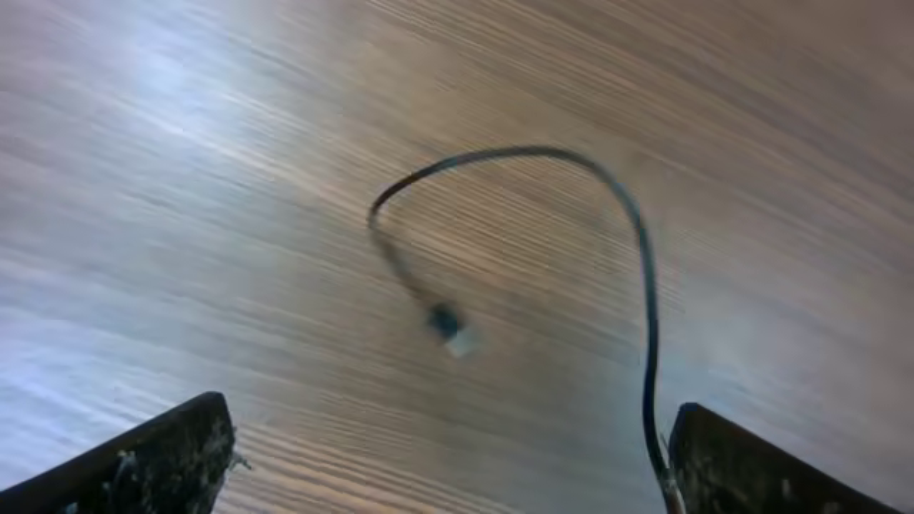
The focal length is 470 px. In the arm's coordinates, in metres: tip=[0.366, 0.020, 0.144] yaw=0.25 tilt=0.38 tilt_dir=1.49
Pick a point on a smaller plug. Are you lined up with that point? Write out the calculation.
Smaller plug: at (446, 319)
Where the gripper would land: (418, 293)
Gap right in the image ≈ 0.016 m
Gap up in the image ≈ -0.015 m
Image right, in the arm's axes = (cos(yaw), sin(yaw)) = (cos(0.25), sin(0.25)) = (0.969, 0.247)
Image up, in the arm's axes = (-sin(yaw), cos(yaw)) = (-0.247, 0.969)
Move = gap right × image right + gap up × image up = 0.016 × (0.969, 0.247) + (-0.015) × (-0.247, 0.969) = (0.019, -0.011) m
New position = tip + move = (0.366, 0.020) + (0.019, -0.011) = (0.385, 0.009) m
Distance to move = √(0.019² + (-0.011)²) = 0.022 m
Lined up (within 0.02 m)? 0.022 ≥ 0.02, so no
